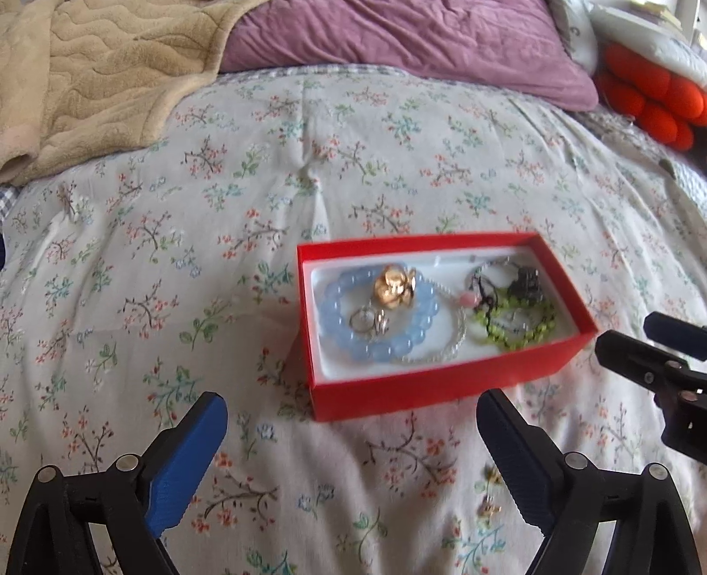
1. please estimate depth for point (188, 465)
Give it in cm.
around 7.5 cm
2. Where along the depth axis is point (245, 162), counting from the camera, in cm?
around 32.3 cm
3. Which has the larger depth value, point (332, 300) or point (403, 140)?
point (403, 140)
